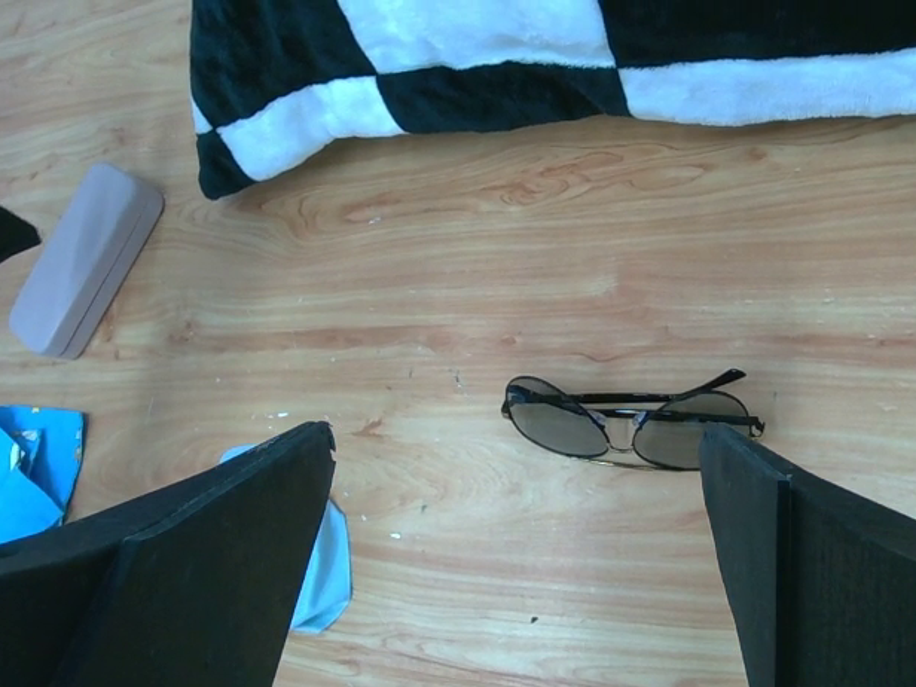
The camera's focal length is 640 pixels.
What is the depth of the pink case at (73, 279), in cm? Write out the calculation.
Physical size ≈ 16.0 cm
Edge pixels: (34, 350), (131, 177)
Size in pixels = √((131 − 34)² + (350 − 177)²) = 198 px
Distance from the camera = focal length × physical size / size in pixels = 640 × 16.0 / 198 = 51.7 cm
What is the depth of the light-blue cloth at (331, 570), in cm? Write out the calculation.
Physical size ≈ 7.0 cm
Edge pixels: (313, 632), (346, 523)
Size in pixels = √((346 − 313)² + (632 − 523)²) = 114 px
Distance from the camera = focal length × physical size / size in pixels = 640 × 7.0 / 114 = 39.3 cm
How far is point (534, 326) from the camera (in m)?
0.396
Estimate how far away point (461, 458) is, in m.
0.395
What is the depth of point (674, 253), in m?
0.374
